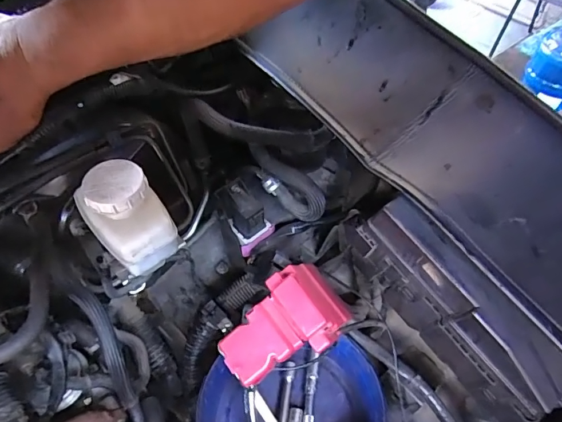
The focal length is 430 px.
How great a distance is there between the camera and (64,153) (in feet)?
1.48

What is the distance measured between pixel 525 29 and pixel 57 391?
9.112 feet

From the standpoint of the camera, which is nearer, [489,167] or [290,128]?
[489,167]

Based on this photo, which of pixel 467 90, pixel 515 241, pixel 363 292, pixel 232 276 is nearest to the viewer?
pixel 515 241

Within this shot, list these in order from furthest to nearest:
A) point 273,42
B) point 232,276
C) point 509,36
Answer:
1. point 509,36
2. point 232,276
3. point 273,42

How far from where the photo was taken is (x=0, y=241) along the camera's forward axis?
0.47 m

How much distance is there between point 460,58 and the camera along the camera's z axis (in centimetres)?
44.1

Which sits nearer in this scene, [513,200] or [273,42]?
[513,200]

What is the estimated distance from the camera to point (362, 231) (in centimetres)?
43.0

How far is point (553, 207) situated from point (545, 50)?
5.922 ft

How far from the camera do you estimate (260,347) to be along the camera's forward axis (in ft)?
1.27

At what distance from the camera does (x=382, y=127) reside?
43.2 cm

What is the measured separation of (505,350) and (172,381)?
0.47 m

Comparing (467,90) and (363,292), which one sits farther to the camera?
(363,292)

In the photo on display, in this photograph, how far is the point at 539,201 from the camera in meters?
0.38

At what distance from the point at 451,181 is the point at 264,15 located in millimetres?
220

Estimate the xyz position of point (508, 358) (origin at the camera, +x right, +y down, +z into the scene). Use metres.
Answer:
(0.188, 0.122, 0.354)

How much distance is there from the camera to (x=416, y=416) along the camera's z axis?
49.9cm

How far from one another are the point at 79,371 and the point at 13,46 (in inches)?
14.98

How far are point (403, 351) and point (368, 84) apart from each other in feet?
1.00

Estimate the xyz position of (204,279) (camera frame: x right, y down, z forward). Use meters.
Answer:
(-0.116, 0.104, 0.654)

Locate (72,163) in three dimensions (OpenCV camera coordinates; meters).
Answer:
(-0.221, -0.050, 0.455)

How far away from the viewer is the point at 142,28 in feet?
1.04
